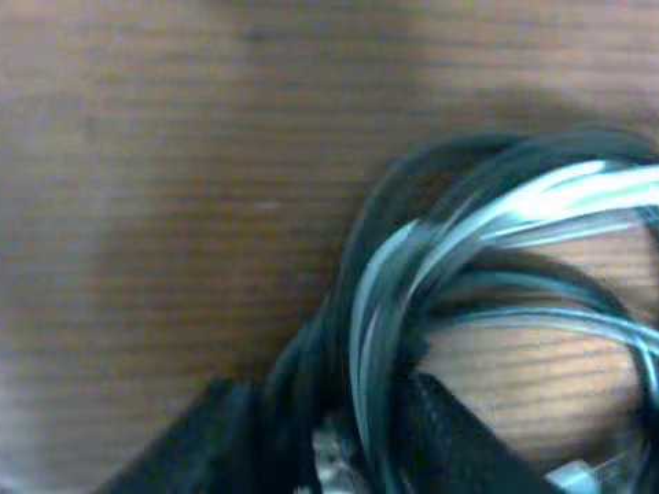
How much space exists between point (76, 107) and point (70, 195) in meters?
0.018

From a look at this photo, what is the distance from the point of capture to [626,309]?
0.109 metres

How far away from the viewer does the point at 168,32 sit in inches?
3.57

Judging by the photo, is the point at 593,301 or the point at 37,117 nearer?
the point at 37,117

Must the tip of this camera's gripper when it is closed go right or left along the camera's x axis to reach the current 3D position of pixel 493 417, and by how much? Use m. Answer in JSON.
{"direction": "right", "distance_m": 0.042}

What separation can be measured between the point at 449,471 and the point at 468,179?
0.060 m

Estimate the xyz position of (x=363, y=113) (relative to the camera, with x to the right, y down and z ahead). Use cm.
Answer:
(0.8, -3.0, 10.1)

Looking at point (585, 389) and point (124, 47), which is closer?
point (124, 47)

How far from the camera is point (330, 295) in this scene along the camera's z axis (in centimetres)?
9.4

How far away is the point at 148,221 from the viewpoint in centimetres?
9.2

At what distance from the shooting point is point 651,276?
10.9 centimetres

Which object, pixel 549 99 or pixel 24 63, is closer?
pixel 24 63

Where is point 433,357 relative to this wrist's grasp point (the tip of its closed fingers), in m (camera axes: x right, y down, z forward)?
(0.026, -0.009, 0.006)

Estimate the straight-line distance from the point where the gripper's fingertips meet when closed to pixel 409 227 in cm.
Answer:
4.3

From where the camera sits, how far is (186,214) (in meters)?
0.094

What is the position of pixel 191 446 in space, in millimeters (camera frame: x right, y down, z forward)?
(-20, 29, 64)

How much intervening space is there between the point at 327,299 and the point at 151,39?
0.065 meters

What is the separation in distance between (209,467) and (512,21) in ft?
0.380

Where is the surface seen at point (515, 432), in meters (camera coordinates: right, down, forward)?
(0.045, 0.045, 0.109)

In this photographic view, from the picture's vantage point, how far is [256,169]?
96 millimetres

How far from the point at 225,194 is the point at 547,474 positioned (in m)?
0.103

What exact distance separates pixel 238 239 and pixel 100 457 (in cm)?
5.4

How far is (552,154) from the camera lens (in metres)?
0.099

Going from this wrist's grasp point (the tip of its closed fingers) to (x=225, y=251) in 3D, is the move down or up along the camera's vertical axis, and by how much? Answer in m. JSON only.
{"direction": "up", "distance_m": 0.033}

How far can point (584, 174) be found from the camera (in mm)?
98
